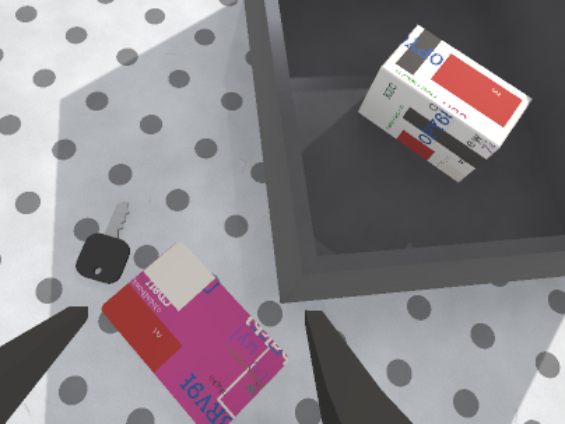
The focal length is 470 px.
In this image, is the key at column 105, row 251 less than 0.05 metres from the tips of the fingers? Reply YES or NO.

NO

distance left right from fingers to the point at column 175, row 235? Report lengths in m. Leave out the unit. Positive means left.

+0.026

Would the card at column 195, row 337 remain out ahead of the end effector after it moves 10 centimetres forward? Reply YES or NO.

NO

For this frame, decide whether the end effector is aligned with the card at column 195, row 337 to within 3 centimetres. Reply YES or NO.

NO

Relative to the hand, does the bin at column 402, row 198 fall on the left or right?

right

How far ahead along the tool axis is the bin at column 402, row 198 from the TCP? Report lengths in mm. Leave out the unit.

121

